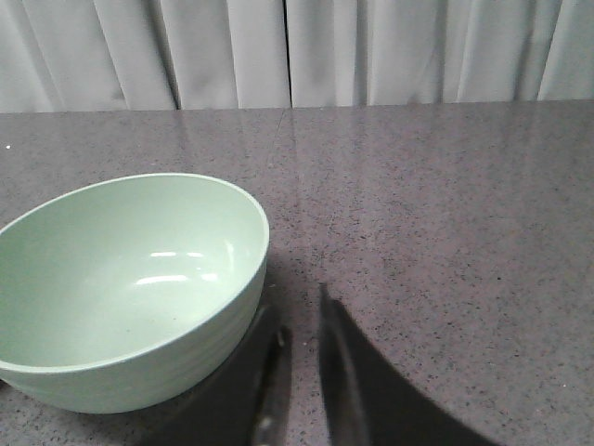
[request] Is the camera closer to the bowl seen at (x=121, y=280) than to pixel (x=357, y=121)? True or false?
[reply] True
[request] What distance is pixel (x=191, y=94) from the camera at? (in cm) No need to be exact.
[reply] 77 cm
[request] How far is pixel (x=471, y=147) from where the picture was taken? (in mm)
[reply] 601 mm
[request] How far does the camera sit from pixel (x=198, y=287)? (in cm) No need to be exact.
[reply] 39 cm
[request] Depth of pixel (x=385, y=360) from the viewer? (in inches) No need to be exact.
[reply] 3 in
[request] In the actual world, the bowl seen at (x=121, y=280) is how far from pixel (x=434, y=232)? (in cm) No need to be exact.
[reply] 30 cm
